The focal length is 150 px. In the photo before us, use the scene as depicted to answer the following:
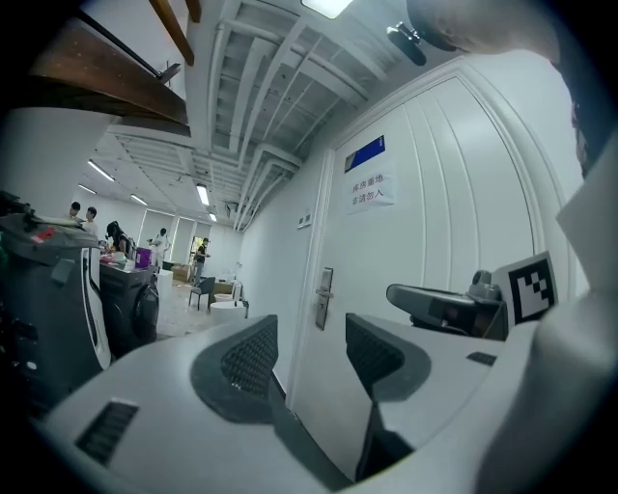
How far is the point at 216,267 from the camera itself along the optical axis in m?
3.85

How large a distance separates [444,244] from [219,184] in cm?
357.5

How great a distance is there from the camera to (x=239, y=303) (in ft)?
7.93

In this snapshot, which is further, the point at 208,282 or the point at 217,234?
the point at 217,234

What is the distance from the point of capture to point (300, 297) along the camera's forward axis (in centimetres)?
91.9

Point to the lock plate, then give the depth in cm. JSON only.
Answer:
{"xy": [323, 298], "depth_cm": 75.0}

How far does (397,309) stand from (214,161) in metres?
2.44

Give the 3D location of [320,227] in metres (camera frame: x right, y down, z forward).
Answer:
(0.051, -0.114, 0.917)

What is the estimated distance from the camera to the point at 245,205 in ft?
10.21

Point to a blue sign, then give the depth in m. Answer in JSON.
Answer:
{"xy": [366, 154], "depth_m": 0.689}

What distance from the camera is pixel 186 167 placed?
6.237 ft

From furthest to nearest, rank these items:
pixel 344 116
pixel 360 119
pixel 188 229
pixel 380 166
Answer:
pixel 188 229 > pixel 344 116 > pixel 360 119 > pixel 380 166

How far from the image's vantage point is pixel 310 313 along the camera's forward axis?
2.706 feet

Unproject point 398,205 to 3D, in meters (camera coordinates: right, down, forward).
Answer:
(0.329, -0.153, 0.499)

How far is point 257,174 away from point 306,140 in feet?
2.70

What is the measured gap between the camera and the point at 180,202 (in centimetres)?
303.8

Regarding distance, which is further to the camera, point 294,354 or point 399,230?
point 294,354

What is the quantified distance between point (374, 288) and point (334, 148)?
103.2 cm

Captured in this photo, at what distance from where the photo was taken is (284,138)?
1.51 m
